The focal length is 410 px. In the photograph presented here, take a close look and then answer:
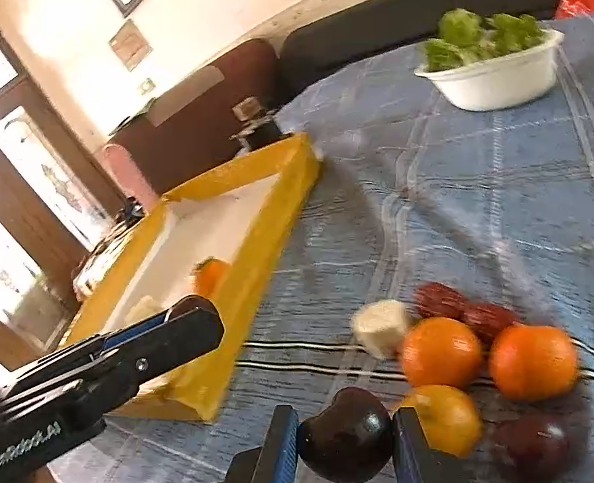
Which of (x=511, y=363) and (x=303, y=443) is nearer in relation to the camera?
(x=303, y=443)

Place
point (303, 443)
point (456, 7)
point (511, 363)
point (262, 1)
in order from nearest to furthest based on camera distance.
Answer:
point (303, 443) → point (511, 363) → point (456, 7) → point (262, 1)

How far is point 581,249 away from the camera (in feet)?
0.580

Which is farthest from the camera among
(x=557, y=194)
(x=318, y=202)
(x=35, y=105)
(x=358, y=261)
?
(x=35, y=105)

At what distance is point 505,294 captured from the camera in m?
0.183

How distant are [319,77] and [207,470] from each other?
1711 millimetres

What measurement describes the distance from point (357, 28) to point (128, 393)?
1.678 m

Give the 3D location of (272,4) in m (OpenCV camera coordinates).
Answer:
(-0.146, -1.175, 1.771)

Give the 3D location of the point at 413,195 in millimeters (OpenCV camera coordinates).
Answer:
(86, -36, 296)

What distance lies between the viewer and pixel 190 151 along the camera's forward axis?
5.001 ft

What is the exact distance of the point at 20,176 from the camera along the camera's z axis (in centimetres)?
262.5

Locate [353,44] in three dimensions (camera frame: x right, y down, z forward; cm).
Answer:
(20.9, -82.2, 153.4)

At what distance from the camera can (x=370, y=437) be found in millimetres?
102

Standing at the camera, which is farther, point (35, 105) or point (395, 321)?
point (35, 105)

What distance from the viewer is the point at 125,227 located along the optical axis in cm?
262.8

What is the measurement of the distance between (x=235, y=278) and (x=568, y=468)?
9.05 inches

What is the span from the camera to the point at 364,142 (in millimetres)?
423

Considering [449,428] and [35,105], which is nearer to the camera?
[449,428]

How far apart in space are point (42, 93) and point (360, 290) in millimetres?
3619

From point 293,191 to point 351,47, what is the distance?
1415 millimetres

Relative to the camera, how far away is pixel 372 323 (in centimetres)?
20.1

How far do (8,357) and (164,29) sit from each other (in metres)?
2.431

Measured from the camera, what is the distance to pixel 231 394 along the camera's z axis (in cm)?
24.0
